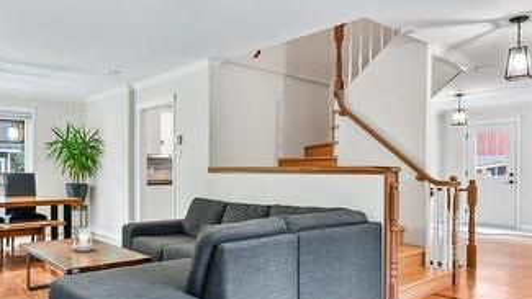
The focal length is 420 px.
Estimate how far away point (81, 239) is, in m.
3.590
